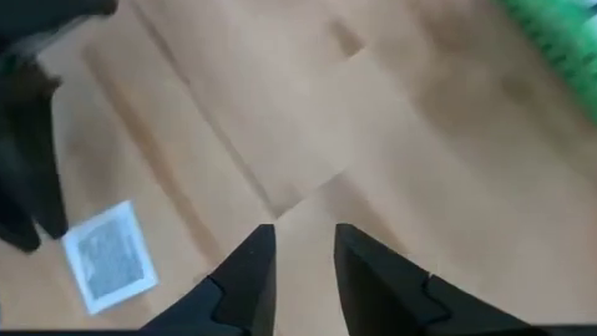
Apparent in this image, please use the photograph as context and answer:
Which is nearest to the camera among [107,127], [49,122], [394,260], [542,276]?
[394,260]

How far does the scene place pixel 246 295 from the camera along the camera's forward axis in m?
0.067

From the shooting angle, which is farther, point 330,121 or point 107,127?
point 107,127

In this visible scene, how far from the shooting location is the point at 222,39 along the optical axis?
22.3cm

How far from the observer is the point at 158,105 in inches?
8.97

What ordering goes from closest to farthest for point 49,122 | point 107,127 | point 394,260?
point 394,260 < point 49,122 < point 107,127

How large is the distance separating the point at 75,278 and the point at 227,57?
0.156 m

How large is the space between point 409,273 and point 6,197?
21.2 cm

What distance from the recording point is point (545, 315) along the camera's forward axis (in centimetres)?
17.7

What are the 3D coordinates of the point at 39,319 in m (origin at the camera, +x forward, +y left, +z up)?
(0.233, 0.157, -0.091)

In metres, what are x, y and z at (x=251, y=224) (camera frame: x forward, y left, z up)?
(0.210, 0.025, -0.029)

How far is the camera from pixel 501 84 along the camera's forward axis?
0.190 m

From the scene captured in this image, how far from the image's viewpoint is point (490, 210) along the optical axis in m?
0.186

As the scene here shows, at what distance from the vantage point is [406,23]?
0.662 ft

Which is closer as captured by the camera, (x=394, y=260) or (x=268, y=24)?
(x=394, y=260)

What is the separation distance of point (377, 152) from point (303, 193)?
4.1 centimetres

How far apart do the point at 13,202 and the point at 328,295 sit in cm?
17.1

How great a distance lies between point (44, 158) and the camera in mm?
191

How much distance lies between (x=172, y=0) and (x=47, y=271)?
0.178m

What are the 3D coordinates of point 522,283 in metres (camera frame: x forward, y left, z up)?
(0.180, -0.097, -0.050)

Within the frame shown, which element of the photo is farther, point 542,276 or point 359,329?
point 542,276

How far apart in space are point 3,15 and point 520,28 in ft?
0.702

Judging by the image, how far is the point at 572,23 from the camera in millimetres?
138
